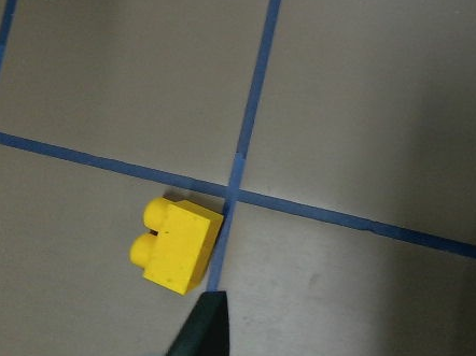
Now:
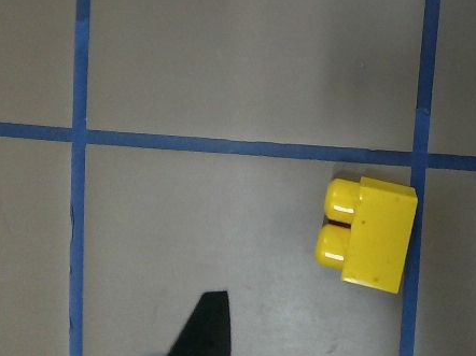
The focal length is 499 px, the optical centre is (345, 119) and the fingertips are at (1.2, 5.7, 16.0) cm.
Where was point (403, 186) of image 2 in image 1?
[212, 212]
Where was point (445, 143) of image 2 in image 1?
[254, 184]
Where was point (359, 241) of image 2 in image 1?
[161, 247]
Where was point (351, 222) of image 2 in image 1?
[158, 231]
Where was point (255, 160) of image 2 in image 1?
[105, 173]
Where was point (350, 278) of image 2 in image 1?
[149, 276]
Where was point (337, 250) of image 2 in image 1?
[144, 252]
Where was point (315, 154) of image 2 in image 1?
[151, 176]
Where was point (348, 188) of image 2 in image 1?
[161, 204]
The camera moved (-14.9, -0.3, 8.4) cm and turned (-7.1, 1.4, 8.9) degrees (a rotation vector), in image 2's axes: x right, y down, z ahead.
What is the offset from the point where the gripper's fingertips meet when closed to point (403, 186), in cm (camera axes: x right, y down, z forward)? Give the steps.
In image 1: (212, 212)
Lens distortion: small
Corrected for the turn = (212, 212) rotated by (7.1, -1.4, -8.9) degrees = (212, 170)
Parallax in x = 212 − 403 = -191 px
Pixels from centre = 212 − 345 = -133 px
Depth = (focal length × move right − pixels from centre × move ahead) ÷ parallax = (499 × (-14.9) − (-133) × 8.4) ÷ (-191) = (-7435.1 − (-1117.2)) ÷ (-191) = -6317.9 ÷ (-191) = 33.1 cm
Right of the camera = (x − centre x) × depth ÷ focal length = (403 − 345) × 33.1 ÷ 499 = 3.8 cm
Down from the camera = (y − centre y) × depth ÷ focal length = (186 − 119) × 33.1 ÷ 499 = 4.4 cm
From the fingertips = (right, down, depth) − fingertips = (3.8, 4.4, 33.1) − (1.2, 5.7, 16.0) = (2.6, -1.3, 17.1) cm
Between the fingers? no
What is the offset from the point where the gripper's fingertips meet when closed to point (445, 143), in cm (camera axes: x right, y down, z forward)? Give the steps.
In image 1: (254, 184)
Lens distortion: small
Corrected for the turn = (254, 184) rotated by (7.1, -1.4, -8.9) degrees = (249, 136)
Parallax in x = 249 − 445 = -196 px
Pixels from centre = 249 − 345 = -96 px
Depth = (focal length × move right − pixels from centre × move ahead) ÷ parallax = (499 × (-14.9) − (-96) × 8.4) ÷ (-196) = (-7435.1 − (-806.4)) ÷ (-196) = -6628.7 ÷ (-196) = 33.8 cm
Right of the camera = (x − centre x) × depth ÷ focal length = (445 − 345) × 33.8 ÷ 499 = 6.8 cm
Down from the camera = (y − centre y) × depth ÷ focal length = (143 − 119) × 33.8 ÷ 499 = 1.6 cm
From the fingertips = (right, down, depth) − fingertips = (6.8, 1.6, 33.8) − (1.2, 5.7, 16.0) = (5.6, -4.1, 17.8) cm
Between the fingers? no
